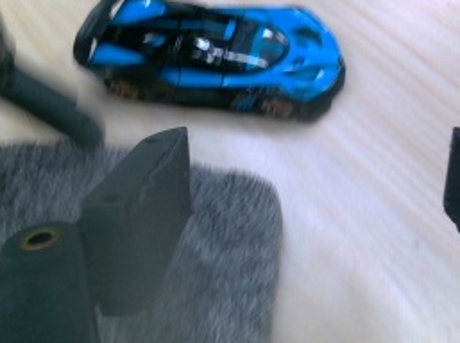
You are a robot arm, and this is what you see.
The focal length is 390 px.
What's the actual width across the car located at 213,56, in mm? ~57 mm
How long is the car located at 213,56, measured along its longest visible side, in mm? ~152 mm
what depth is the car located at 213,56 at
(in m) ~0.212 m
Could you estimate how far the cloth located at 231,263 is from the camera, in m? ~0.160 m
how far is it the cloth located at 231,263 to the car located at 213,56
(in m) ~0.110 m
